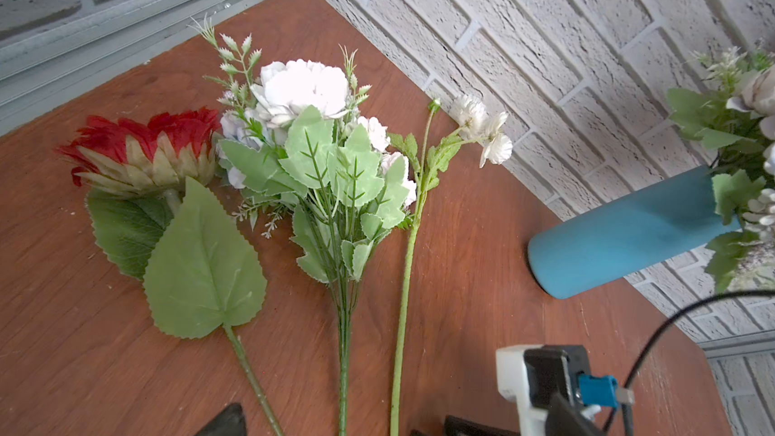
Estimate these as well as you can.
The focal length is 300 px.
does moving the green stem @ (229, 330) to the blue vase @ (663, 220) mean bringing it closer to the camera or farther from the camera?
Farther

Should the gripper move to the right or to the left in order to pull away from the green stem @ (229, 330)?
Right

which way to slide the blue vase @ (663, 220) so it lines up with the gripper, left or right in the photo?
Left

